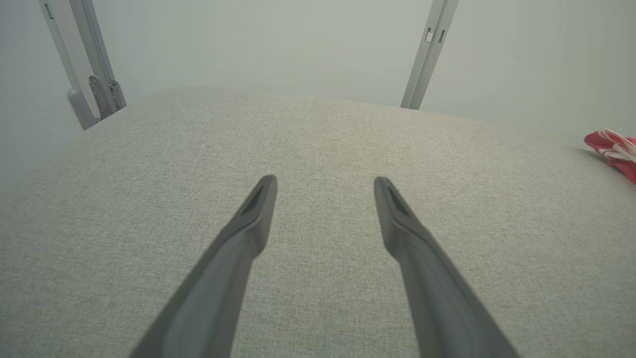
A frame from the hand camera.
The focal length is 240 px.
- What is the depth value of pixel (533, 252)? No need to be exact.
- Approximately 225 millimetres.
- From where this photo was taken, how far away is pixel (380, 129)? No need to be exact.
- Approximately 382 millimetres.
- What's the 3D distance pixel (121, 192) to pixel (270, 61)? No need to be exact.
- Approximately 638 millimetres.
